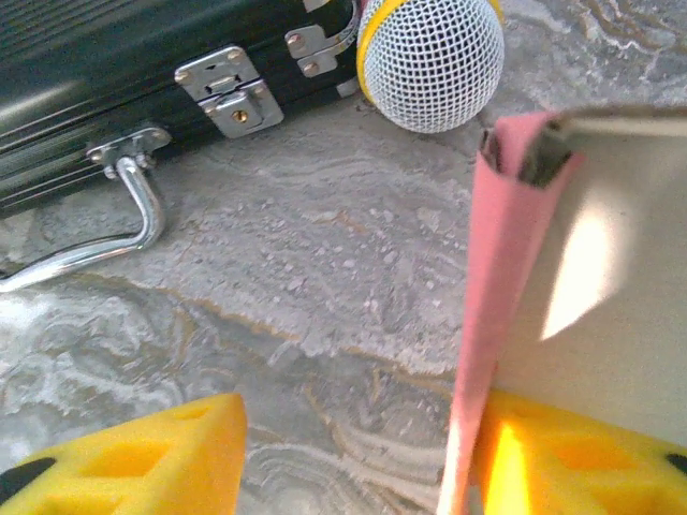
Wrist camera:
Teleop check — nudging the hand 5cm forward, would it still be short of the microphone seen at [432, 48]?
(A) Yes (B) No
A
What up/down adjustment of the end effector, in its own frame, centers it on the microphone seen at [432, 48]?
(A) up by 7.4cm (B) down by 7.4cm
A
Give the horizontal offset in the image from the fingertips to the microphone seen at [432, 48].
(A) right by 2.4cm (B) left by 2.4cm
A
